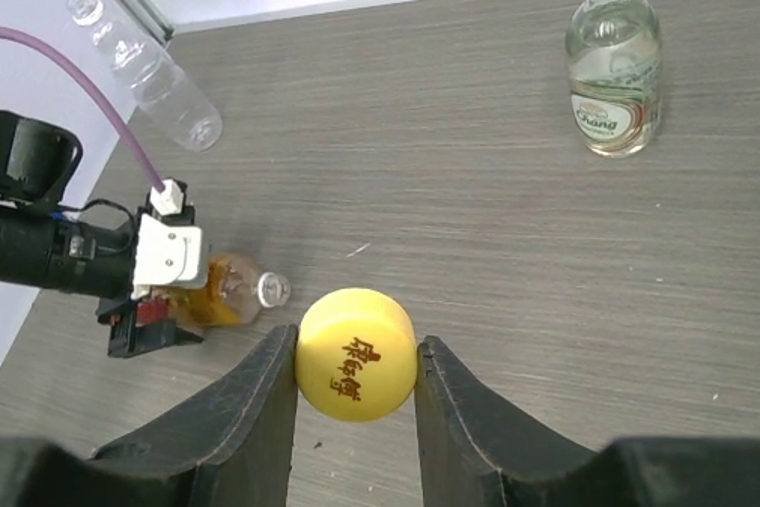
Width across the yellow cap seen at [355, 367], please. No need to be exact. Tell me briefly.
=> It measures about 3 cm.
Camera distance of the bottle seen at [613, 36]? No need to be exact. Tell me briefly.
=> Looks like 39 cm.
